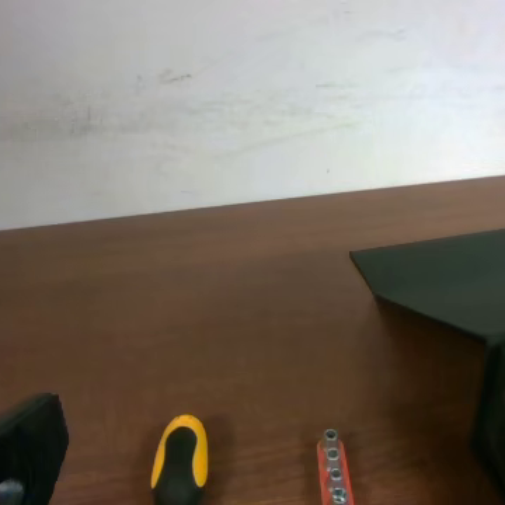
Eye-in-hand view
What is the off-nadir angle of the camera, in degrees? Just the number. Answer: 60
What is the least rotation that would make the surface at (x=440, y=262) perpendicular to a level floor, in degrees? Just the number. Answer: 90
